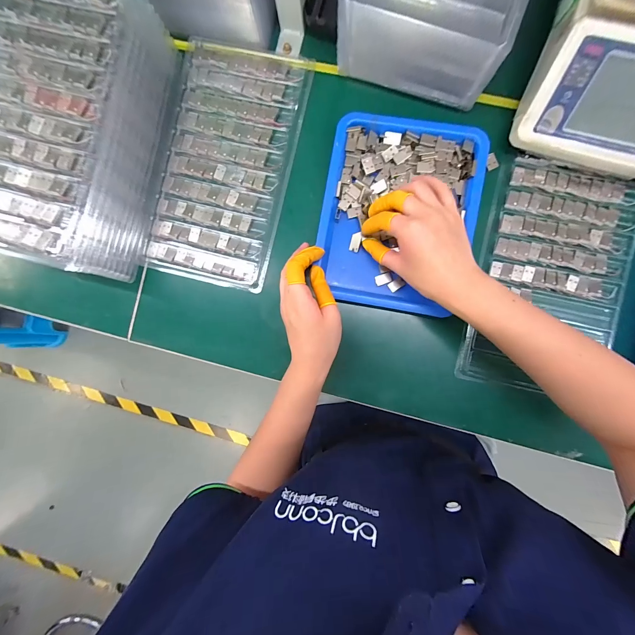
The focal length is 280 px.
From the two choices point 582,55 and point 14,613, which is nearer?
point 582,55

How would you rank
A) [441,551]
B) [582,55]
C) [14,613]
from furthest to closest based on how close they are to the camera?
[14,613], [582,55], [441,551]

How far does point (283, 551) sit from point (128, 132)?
426 mm

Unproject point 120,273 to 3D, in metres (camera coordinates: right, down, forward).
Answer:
(-0.249, -0.056, 0.355)

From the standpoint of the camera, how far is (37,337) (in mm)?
1086

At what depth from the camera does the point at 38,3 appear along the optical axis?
0.28 meters

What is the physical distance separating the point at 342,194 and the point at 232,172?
0.467 feet

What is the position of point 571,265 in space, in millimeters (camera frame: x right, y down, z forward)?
(294, -60, 327)

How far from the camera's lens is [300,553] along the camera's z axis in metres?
0.18

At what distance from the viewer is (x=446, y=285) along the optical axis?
0.882 ft

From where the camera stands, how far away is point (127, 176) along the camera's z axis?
1.066 ft

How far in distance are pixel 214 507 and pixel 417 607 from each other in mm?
215

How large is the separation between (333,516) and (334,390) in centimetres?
15.9

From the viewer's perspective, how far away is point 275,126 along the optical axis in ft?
1.15

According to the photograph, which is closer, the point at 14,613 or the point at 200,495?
the point at 200,495

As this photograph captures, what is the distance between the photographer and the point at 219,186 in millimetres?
355

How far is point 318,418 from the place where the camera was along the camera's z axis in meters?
0.47

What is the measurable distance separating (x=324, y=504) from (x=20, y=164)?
0.43 meters

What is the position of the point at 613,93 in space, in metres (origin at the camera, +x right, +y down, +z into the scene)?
(0.289, -0.219, 0.276)

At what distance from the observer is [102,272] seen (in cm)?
32.9

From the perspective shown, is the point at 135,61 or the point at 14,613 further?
the point at 14,613

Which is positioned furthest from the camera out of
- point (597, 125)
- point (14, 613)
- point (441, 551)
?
point (14, 613)

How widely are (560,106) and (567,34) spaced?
0.188 feet
